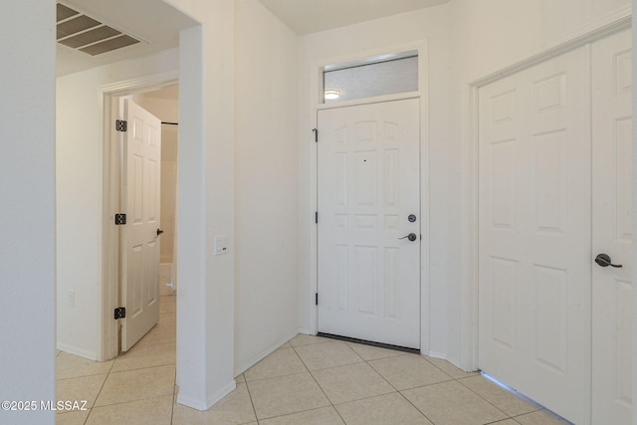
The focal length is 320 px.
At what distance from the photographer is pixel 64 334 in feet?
8.68

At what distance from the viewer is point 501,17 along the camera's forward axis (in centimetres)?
203

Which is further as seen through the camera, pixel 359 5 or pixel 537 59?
pixel 359 5

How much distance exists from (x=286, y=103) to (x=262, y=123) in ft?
1.47

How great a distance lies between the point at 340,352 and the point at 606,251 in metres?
1.89

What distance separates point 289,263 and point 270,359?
0.81m

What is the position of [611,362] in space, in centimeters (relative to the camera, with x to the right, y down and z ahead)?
(143, 74, 157)

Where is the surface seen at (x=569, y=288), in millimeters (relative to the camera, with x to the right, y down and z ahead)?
(1380, 415, 1758)

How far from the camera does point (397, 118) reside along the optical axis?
269 cm

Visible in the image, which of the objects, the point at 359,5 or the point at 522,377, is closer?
the point at 522,377

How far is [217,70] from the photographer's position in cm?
200

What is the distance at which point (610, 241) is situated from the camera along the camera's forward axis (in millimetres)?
1587

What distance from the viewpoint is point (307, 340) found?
2869 mm

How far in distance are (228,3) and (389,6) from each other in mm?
1281

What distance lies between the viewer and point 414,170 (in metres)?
2.63

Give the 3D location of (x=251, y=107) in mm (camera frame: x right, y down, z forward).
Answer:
(-510, -794, 2432)

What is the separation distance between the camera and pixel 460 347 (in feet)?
7.78

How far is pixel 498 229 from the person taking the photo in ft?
7.15

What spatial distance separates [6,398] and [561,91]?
109 inches

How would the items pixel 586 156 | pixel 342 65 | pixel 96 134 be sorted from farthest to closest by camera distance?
pixel 342 65, pixel 96 134, pixel 586 156

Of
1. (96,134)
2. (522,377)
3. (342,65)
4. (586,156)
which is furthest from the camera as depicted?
(342,65)

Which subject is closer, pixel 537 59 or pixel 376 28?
pixel 537 59

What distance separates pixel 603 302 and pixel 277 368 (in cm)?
203
